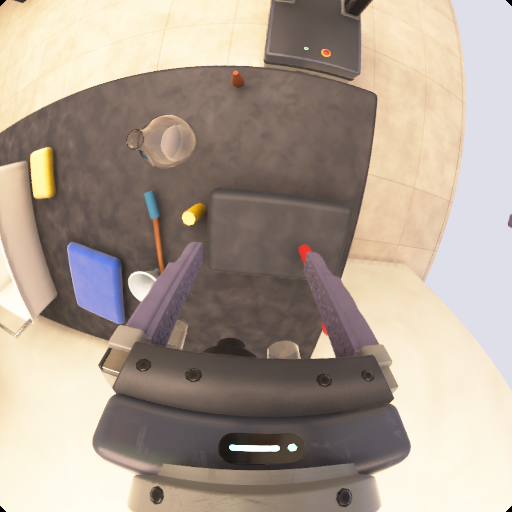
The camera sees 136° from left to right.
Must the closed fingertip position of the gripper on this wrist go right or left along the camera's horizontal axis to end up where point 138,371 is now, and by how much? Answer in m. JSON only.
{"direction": "left", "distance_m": 0.032}

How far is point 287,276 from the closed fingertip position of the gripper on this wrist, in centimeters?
25.2

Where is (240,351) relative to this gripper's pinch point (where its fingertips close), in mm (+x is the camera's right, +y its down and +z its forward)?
(-9, 63, -34)

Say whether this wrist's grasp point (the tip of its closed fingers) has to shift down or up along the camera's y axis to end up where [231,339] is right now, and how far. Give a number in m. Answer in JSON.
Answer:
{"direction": "down", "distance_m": 0.064}

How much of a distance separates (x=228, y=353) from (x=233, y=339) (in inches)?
1.05

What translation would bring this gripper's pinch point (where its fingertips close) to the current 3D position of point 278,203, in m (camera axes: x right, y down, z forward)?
(0.038, -0.087, 0.178)

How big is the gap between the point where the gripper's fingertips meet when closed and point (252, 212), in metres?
0.198

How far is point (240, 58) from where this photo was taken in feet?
2.875

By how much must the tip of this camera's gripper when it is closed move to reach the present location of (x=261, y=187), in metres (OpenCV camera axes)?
(0.011, -0.126, 0.214)

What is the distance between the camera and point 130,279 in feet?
1.296

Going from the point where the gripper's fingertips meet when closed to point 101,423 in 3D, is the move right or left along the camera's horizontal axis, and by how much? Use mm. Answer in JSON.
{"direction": "left", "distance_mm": 36}

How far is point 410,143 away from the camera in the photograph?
3.469 ft

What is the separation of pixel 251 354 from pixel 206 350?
3.1cm

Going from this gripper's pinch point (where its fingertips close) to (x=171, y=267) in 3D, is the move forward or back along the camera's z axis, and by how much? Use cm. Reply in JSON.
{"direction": "back", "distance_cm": 4.6}

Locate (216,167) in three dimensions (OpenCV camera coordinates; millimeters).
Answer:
(-72, -161, 365)

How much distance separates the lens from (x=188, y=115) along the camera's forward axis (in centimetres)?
31.9

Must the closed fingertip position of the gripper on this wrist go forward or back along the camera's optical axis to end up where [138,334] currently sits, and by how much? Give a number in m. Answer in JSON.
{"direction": "back", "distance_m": 0.099}

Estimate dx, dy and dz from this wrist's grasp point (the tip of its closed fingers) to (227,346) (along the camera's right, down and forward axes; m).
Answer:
(-0.018, 0.060, -0.033)

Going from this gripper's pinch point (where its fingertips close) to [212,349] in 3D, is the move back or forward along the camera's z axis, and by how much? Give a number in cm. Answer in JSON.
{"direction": "back", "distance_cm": 3.4}
